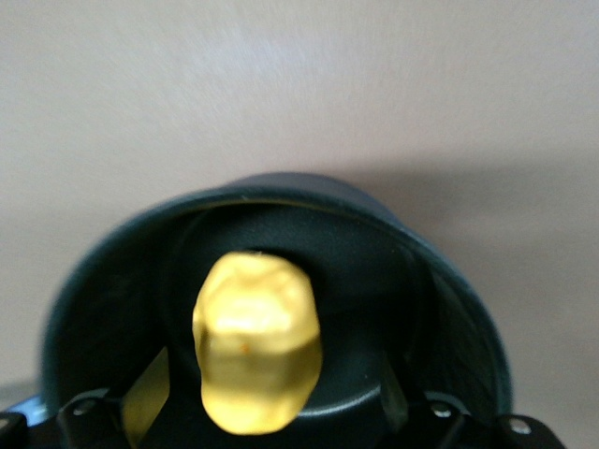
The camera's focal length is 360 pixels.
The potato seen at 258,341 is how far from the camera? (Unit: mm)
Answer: 153
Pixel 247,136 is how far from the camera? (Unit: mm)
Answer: 188
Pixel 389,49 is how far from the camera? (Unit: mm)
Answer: 172
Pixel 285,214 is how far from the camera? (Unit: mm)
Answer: 190
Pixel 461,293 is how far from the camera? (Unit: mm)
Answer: 129
